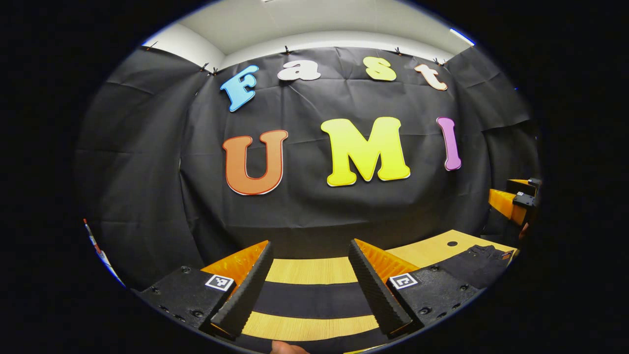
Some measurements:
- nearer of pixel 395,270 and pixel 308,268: Pixel 395,270.
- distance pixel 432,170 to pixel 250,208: 77.3 cm.
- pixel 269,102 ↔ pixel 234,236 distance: 69.0 cm.
